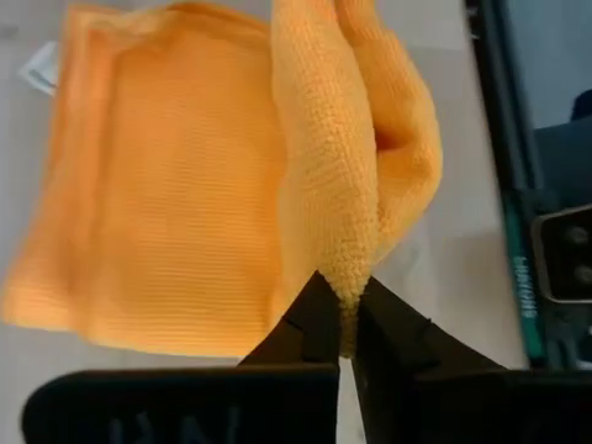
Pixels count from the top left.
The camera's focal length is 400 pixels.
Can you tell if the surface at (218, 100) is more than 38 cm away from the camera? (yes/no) No
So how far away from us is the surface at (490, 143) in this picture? Around 22.3 cm
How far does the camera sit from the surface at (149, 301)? Around 14.7 cm
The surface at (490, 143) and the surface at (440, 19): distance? Around 8.2 cm
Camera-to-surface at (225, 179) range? Around 16.9 cm
